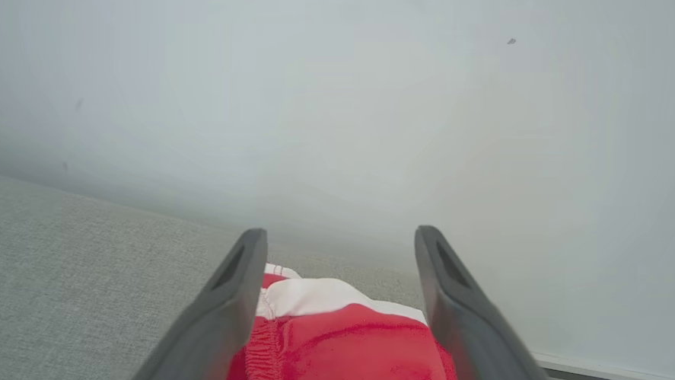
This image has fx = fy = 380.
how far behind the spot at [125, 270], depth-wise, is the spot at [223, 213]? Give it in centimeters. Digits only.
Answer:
22
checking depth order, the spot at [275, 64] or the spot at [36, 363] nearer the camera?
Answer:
spot at [36, 363]
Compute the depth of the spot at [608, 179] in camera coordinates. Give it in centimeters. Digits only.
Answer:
43
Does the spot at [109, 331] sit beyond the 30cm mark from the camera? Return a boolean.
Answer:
false
